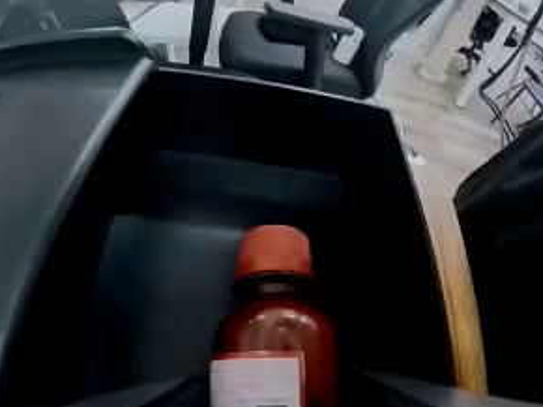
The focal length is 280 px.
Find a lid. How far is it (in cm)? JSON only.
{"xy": [270, 246], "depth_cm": 9.6}
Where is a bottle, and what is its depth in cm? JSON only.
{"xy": [274, 379], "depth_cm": 7.8}
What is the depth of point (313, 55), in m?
0.672
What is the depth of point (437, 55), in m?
1.522
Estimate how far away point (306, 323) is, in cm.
8.7
